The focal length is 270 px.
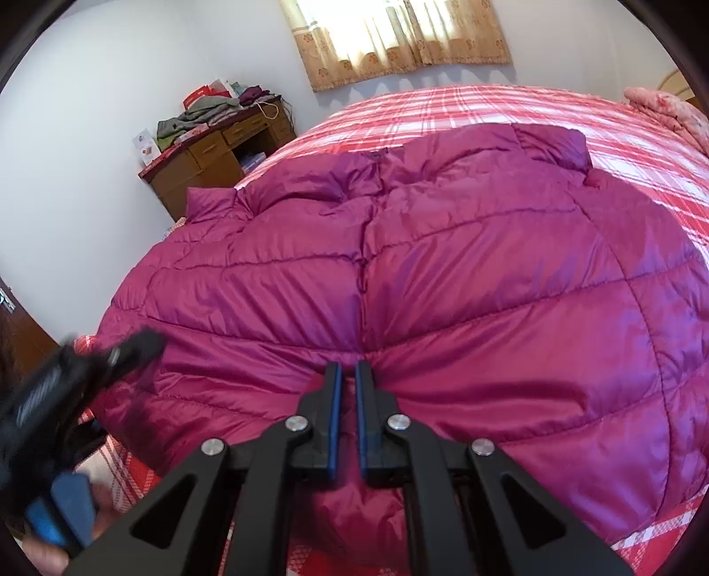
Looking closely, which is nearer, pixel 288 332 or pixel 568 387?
pixel 568 387

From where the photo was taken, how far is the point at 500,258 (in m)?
0.096

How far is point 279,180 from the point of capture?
20.6 centimetres

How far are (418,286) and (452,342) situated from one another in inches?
1.08

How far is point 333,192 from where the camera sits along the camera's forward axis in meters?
0.191

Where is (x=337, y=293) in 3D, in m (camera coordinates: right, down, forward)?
(-0.004, -0.004, 0.123)

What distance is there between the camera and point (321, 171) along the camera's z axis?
0.196 meters

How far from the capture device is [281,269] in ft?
0.445

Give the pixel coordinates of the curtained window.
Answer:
(399, 40)

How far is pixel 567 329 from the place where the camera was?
0.249 feet

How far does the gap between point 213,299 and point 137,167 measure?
6.511 feet

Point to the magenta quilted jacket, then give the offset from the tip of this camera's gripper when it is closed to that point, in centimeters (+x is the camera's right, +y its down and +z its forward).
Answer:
(443, 275), offset (3.8, -4.8, -2.4)

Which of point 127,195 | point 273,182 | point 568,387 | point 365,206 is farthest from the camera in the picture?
point 127,195

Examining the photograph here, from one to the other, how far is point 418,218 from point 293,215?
0.278 ft

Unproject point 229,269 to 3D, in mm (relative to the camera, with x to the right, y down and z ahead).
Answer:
(-68, -20, 148)

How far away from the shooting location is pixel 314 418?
79 mm

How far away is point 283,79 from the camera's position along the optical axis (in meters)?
1.604

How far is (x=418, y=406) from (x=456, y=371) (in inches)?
0.74

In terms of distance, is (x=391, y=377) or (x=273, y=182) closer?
(x=391, y=377)
